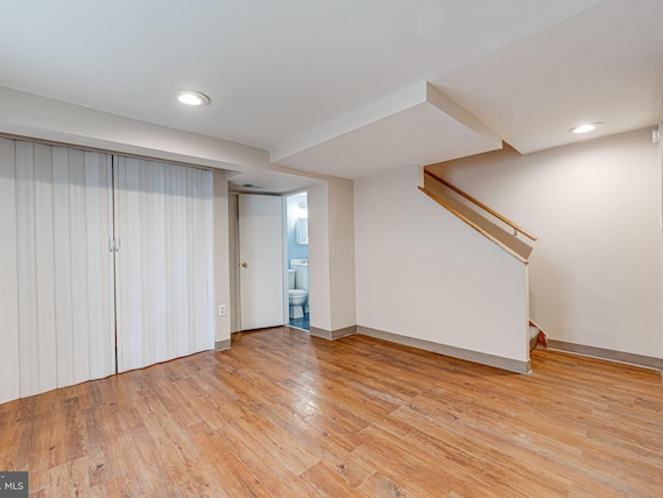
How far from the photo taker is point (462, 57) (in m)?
1.70

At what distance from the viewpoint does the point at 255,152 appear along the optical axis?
3.08m

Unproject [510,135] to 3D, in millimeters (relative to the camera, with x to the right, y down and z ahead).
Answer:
(1658, -1049, 2858)

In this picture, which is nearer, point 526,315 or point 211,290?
point 526,315

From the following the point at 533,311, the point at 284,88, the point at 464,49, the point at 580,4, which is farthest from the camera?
the point at 533,311

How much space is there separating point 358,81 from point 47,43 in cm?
166

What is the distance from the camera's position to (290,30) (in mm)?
1458

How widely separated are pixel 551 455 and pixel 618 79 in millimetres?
2256

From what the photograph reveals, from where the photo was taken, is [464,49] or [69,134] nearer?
[464,49]

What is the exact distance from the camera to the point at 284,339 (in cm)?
377

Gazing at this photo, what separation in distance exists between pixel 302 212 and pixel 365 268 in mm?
2644

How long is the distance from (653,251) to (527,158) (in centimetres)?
143

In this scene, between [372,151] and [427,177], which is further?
[427,177]

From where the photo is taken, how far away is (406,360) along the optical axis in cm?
309

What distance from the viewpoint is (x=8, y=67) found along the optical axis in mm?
1629

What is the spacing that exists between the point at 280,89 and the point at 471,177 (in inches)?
114

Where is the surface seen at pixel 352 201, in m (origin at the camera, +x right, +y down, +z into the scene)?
(0.28, -0.65, 4.14)

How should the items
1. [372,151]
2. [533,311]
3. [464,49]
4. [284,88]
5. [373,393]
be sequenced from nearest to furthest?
[464,49], [284,88], [373,393], [372,151], [533,311]

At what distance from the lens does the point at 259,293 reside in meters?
4.26

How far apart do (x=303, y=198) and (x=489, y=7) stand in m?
5.10

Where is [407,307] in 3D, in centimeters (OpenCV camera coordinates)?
(89, 69, 360)

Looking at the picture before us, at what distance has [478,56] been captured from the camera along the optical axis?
5.50 ft

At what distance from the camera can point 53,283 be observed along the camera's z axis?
2.39 m
